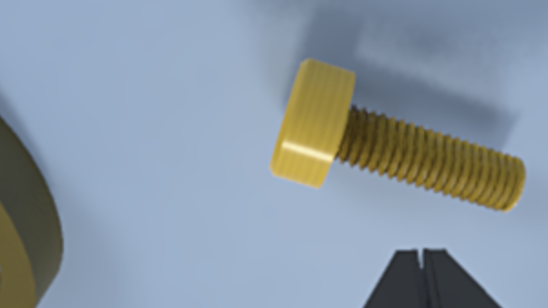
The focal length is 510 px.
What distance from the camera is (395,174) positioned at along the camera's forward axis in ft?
0.41

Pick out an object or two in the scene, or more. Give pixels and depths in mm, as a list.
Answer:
- bolt (383,144): 118 mm

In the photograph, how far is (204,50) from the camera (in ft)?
0.45

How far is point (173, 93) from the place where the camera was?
0.478 ft

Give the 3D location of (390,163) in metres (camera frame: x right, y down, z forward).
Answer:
(0.028, 0.002, 0.122)

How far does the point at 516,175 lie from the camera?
0.12 m

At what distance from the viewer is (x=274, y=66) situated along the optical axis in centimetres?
13.7

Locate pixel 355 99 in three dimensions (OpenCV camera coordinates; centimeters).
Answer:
(2.2, -1.5, 13.7)

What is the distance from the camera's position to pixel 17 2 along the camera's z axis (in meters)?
0.14

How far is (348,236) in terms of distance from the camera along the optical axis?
0.526 ft

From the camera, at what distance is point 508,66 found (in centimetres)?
12.5

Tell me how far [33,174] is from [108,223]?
0.03 metres
